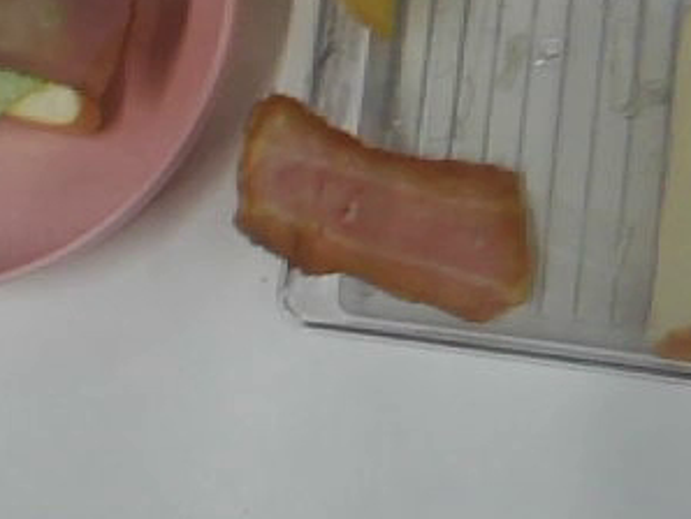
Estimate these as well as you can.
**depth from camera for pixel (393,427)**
around 0.37 metres

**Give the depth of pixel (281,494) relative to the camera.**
around 0.37 metres

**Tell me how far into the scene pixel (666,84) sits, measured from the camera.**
around 0.37 metres

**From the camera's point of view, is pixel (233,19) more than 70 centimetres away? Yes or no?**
no

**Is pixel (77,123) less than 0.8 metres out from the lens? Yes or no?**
yes

